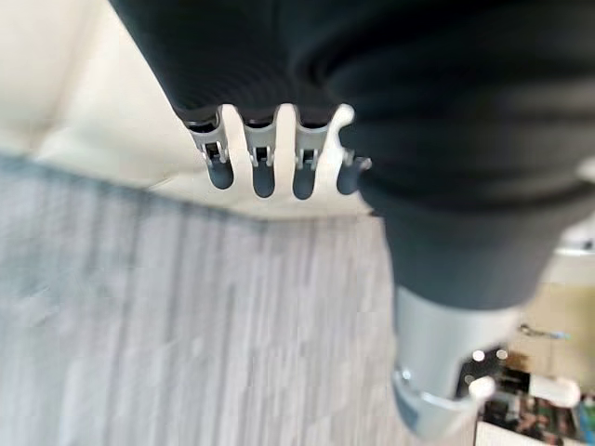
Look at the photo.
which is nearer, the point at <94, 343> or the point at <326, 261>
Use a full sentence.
Comparing the point at <94, 343> with the point at <326, 261>, the nearer to the camera is the point at <94, 343>.
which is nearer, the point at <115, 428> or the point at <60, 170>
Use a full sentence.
Comparing the point at <115, 428> with the point at <60, 170>, the nearer to the camera is the point at <60, 170>.
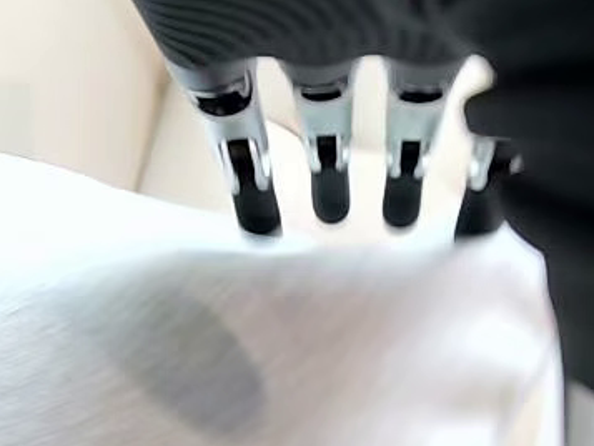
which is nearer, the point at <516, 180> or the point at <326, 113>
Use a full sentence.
Comparing the point at <516, 180> with the point at <326, 113>, the nearer to the camera is the point at <516, 180>.
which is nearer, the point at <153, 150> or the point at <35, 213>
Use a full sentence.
Comparing the point at <153, 150> with the point at <35, 213>, the nearer to the camera is the point at <35, 213>.
